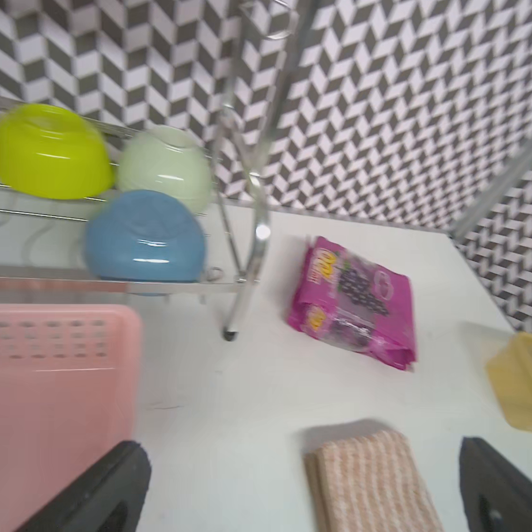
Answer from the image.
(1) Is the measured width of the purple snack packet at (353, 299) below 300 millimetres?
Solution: yes
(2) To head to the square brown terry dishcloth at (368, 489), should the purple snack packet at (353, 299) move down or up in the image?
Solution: down
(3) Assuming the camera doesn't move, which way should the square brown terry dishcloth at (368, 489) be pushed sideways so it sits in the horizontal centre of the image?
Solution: left
